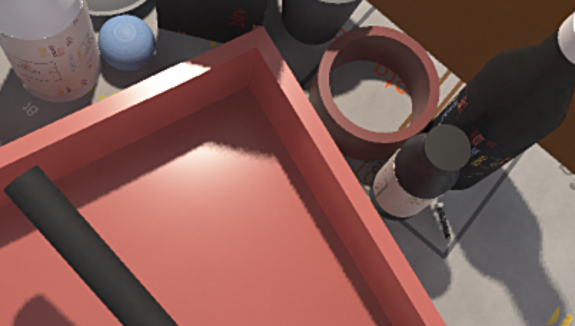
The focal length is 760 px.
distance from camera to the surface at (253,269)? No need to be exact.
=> about 22 inches
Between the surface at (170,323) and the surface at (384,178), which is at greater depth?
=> the surface at (384,178)
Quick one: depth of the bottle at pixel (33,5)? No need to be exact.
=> about 17 inches
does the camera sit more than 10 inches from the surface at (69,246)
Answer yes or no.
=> yes
